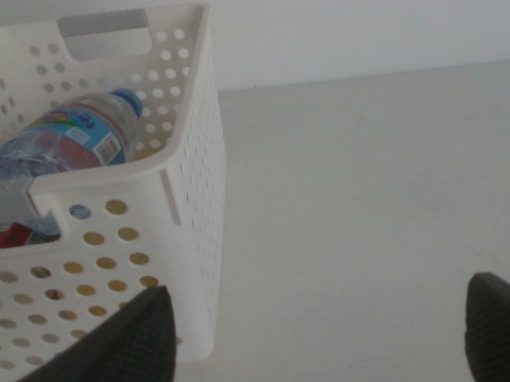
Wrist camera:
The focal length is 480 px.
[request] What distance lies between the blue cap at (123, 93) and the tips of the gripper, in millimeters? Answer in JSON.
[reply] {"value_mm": 373}
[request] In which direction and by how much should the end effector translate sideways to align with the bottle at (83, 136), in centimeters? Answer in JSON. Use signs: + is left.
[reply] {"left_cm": 15.6}
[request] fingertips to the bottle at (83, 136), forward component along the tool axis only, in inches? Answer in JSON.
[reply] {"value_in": 8.6}
